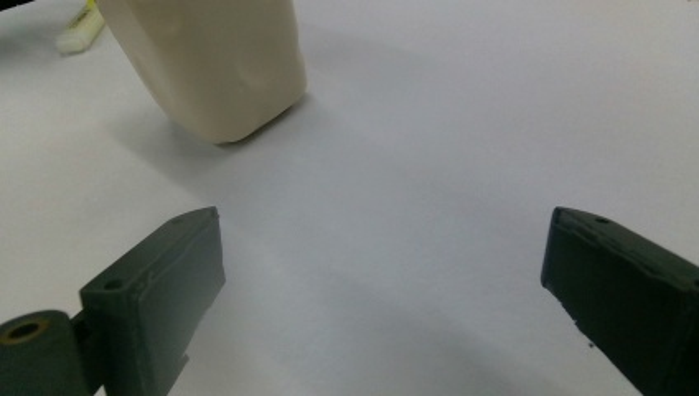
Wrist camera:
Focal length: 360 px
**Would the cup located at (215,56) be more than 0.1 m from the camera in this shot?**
Yes

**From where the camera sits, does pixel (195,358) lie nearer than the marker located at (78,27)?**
Yes

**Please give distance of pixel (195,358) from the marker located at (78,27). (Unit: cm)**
34.7 cm

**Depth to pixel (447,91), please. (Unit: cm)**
22.9 cm

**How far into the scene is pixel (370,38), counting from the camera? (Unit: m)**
0.285 m

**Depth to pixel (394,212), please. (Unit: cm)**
17.2 cm

